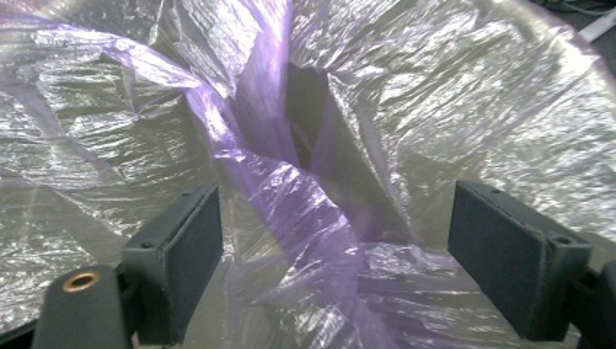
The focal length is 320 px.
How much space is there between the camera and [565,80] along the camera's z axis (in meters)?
0.112

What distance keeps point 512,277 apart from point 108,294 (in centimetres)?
8.1

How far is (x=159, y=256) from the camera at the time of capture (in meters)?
0.060

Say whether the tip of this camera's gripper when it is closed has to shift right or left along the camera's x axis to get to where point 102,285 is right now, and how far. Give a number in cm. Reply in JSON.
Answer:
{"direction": "left", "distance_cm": 4.5}

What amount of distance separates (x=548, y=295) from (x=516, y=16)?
0.108 m

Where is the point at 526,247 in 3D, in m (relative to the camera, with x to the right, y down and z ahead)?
(0.046, 0.015, 0.065)

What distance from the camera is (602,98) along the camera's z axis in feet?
0.344

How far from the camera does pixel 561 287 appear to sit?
62mm

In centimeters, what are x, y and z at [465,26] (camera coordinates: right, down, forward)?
(6.6, -6.1, 13.0)

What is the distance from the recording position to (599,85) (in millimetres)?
106

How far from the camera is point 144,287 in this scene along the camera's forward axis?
0.201 ft

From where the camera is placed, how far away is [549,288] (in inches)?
2.43

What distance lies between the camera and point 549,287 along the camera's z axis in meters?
0.062

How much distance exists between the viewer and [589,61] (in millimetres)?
110

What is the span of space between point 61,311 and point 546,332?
0.090m

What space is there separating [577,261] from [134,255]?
0.084 metres

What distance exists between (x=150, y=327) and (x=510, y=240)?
0.079 m

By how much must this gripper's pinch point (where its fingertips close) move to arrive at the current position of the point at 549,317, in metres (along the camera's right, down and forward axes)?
(0.040, 0.023, -0.049)

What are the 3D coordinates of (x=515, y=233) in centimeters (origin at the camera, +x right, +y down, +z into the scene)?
(4.5, 1.3, 6.8)

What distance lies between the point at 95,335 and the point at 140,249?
0.017 meters
